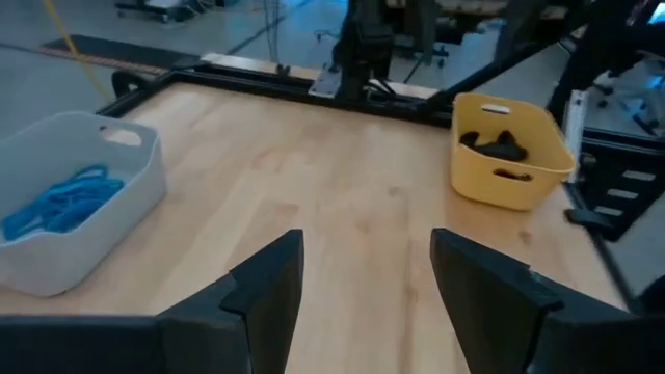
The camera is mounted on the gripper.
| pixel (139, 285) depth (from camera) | 32 cm |
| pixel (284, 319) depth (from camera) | 8 cm |
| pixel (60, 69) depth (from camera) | 258 cm |
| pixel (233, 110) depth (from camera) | 61 cm |
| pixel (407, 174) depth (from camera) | 51 cm |
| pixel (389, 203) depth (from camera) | 45 cm |
